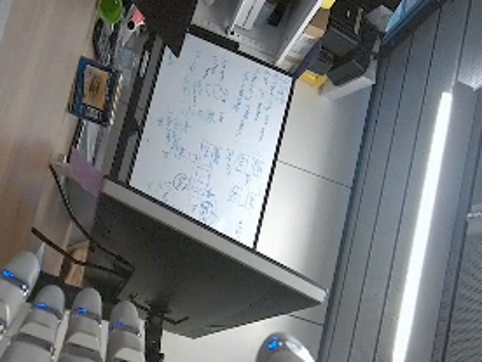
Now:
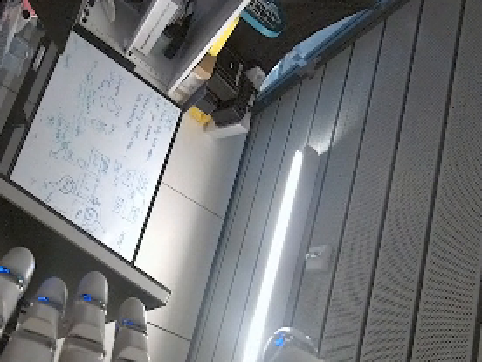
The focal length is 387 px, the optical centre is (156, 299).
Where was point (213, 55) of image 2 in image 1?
[327, 7]
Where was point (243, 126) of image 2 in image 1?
[368, 78]
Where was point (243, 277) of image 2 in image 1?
[383, 249]
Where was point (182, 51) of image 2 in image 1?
[288, 13]
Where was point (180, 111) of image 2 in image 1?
[292, 79]
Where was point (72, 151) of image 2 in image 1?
[183, 147]
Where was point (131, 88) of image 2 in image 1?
[237, 68]
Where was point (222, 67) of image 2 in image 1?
[338, 18]
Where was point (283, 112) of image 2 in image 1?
[419, 50]
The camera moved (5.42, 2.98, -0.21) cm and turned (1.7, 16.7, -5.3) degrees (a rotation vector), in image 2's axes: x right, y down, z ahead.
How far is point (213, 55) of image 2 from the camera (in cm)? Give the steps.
In image 1: (327, 7)
Lens distortion: small, but non-square pixels can throw off triangulation
Estimated depth: about 217.6 cm
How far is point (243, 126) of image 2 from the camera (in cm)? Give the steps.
In image 1: (368, 78)
Lens distortion: small, but non-square pixels can throw off triangulation
Estimated depth: about 266.1 cm
